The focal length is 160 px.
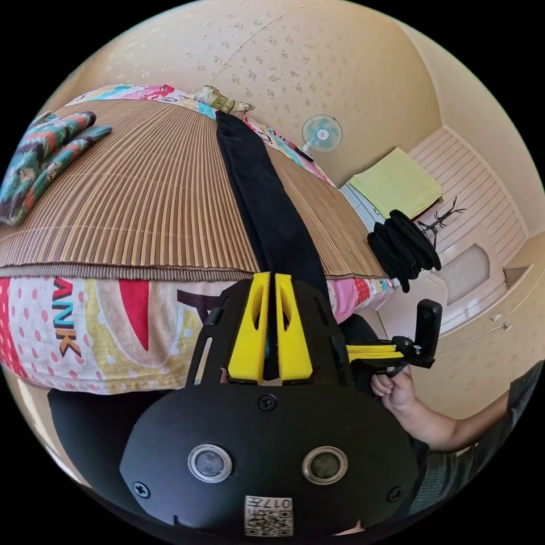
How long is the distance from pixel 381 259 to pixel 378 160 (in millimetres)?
1635

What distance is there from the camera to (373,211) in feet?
4.952

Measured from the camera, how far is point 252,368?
0.062m

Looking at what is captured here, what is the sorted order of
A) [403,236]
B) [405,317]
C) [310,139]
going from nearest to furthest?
[403,236] < [310,139] < [405,317]

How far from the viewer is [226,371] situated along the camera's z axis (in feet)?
0.202

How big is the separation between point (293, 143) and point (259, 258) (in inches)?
62.03

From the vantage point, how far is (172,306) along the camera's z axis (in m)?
0.124

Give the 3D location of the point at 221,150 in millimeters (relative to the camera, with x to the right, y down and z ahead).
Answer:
(-148, -357, 354)

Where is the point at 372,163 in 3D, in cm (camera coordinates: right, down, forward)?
(119.9, -139.2, 144.5)

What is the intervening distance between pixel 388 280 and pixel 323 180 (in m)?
0.804

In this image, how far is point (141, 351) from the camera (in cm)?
9.6

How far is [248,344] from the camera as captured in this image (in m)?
0.072

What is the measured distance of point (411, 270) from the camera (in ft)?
2.199

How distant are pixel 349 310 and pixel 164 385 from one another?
36.5cm

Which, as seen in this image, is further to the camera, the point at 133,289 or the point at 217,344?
the point at 133,289

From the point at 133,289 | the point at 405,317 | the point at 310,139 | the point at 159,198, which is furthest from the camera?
the point at 405,317

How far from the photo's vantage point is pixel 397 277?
2.419 feet

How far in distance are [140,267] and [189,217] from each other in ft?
0.313

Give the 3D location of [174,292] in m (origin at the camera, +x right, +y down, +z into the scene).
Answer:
(-0.090, 0.013, 0.129)

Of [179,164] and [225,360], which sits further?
[179,164]

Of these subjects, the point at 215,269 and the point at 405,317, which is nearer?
the point at 215,269

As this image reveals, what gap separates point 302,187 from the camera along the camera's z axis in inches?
22.21

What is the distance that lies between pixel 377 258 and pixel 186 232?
0.905 meters
